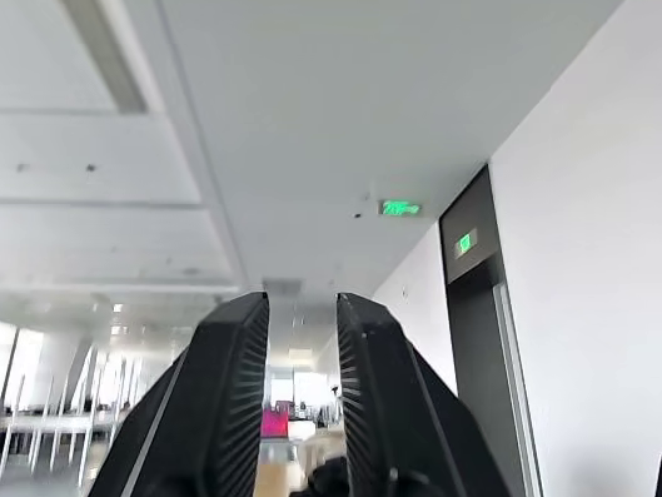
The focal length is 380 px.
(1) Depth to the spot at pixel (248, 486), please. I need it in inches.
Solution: The camera is 2 inches from the spot at pixel (248, 486).
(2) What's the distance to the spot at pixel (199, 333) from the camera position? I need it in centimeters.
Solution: The depth is 7 centimeters.
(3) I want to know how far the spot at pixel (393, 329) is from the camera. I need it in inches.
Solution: 3 inches, roughly.
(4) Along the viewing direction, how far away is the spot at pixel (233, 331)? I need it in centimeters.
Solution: The camera is 7 centimeters from the spot at pixel (233, 331).
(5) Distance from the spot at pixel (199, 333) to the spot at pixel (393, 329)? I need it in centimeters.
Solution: Looks like 4 centimeters.
